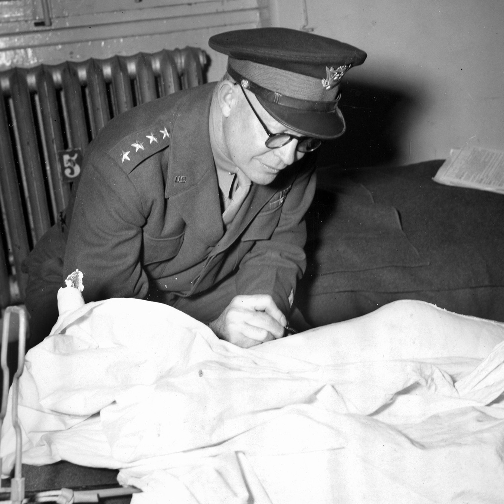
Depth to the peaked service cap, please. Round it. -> 1.7 m
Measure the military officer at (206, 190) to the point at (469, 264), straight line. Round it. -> 0.6 m
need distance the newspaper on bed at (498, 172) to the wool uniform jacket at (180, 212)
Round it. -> 1.0 m
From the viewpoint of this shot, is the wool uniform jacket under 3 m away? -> yep
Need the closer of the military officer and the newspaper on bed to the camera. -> the military officer
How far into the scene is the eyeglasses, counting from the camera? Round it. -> 1.7 m
